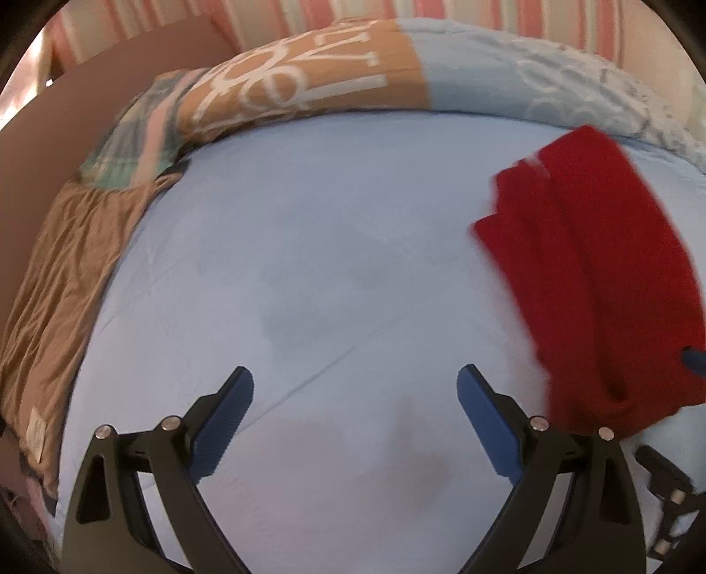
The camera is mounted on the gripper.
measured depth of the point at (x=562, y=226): 0.18 m
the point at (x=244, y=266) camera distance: 0.27 m
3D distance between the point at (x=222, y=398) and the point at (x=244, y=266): 0.20 m
